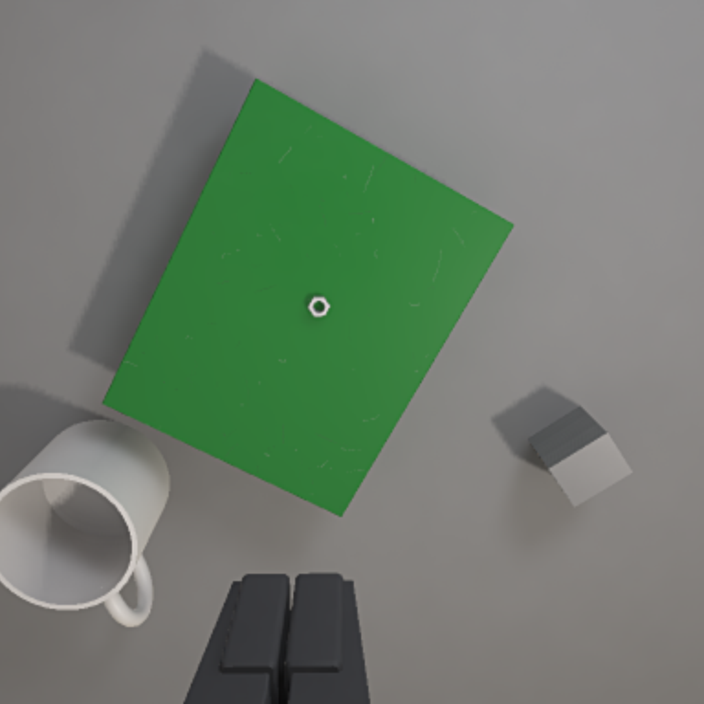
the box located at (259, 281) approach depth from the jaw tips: 0.268 m.
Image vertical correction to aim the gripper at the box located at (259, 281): Up.
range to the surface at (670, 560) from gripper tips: 0.446 m.
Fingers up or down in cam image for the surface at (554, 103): Up.
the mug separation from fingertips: 0.392 m.
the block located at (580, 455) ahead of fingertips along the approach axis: 0.281 m.
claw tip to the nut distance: 0.268 m.
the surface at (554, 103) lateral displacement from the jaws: Right 0.127 m.
